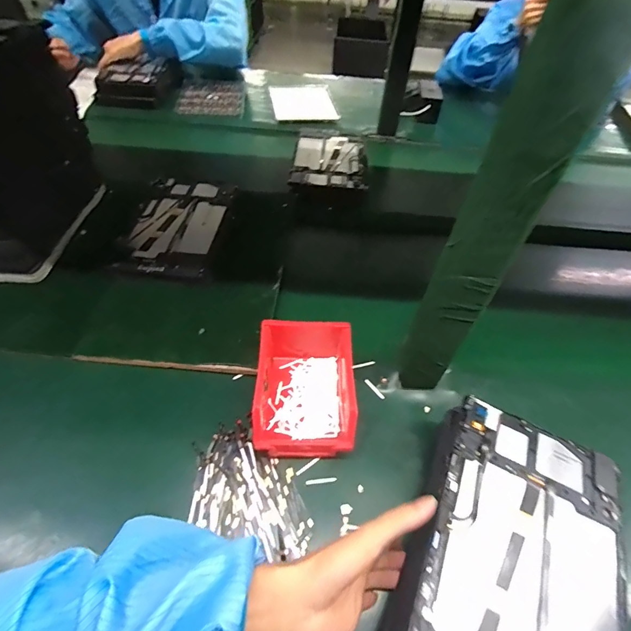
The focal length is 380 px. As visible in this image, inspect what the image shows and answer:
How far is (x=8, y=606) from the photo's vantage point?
25.1 cm

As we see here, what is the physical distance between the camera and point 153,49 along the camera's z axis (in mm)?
1014

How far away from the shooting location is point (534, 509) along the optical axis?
33.0cm

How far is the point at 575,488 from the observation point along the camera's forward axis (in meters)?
0.342

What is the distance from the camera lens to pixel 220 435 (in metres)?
0.442

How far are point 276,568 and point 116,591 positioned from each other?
0.102 m

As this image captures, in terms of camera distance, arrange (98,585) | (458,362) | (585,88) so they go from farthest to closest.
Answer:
(458,362)
(98,585)
(585,88)

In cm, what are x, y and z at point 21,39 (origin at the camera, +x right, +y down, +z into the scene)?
(-37.6, -35.4, 49.2)

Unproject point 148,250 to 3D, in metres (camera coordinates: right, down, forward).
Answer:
(-0.257, -0.100, 0.592)

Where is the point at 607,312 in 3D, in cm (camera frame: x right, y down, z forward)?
(47.9, -0.5, 62.1)

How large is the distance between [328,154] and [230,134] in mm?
326

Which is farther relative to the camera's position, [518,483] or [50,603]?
[518,483]

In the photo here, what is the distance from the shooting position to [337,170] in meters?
0.799

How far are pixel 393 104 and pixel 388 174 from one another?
0.526ft

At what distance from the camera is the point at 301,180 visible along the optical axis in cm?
75.4

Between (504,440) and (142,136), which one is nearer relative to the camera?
(504,440)

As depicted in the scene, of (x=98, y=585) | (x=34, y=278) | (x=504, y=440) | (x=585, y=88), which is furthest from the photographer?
(x=34, y=278)

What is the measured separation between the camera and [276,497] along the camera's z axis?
0.405 meters

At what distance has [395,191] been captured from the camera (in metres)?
1.016

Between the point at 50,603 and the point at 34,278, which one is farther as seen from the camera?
the point at 34,278

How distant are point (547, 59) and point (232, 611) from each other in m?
0.371

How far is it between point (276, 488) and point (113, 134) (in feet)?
3.117

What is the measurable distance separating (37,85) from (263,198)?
1.144 feet
